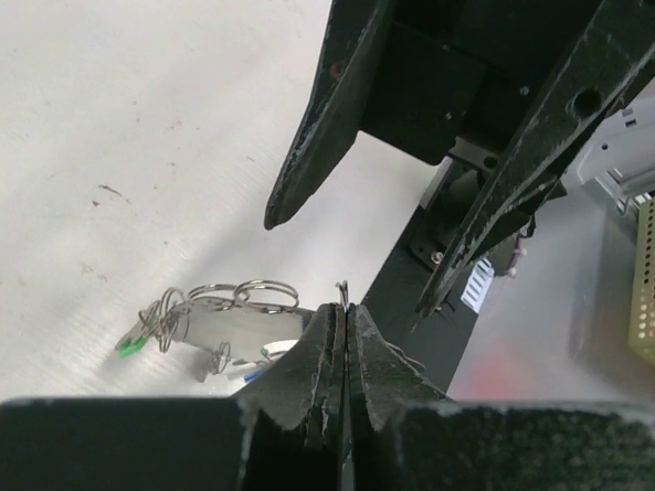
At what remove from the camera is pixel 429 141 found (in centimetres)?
19.9

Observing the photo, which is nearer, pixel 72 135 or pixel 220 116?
pixel 72 135

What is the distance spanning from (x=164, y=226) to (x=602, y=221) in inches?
24.34

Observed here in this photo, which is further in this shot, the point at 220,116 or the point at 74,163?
the point at 220,116

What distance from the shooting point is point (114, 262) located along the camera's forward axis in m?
0.377

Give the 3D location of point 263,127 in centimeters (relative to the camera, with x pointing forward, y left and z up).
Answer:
(47.5, 6.2, 11.5)

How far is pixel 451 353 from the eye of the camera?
496 mm

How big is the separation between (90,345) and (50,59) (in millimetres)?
237

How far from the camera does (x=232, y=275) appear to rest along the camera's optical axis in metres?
0.415

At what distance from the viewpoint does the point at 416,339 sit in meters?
0.482

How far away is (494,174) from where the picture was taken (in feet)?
0.482

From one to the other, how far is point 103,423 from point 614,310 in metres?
0.744

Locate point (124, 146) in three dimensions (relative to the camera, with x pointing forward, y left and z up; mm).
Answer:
(408, 169, 83)

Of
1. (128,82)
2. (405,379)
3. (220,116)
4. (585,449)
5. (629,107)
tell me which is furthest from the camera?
(220,116)

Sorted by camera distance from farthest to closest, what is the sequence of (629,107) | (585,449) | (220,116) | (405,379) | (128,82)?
(220,116) > (128,82) > (629,107) > (405,379) > (585,449)

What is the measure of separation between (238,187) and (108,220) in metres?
0.113

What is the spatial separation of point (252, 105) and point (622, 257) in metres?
0.576

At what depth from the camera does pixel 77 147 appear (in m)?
0.391

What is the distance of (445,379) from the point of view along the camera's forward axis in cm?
48.3

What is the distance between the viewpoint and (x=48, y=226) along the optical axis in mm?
364

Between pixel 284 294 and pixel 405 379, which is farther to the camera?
pixel 284 294

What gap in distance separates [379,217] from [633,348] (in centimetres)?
42.3

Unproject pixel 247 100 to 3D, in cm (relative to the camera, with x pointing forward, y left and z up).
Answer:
(47.7, 7.8, 14.2)
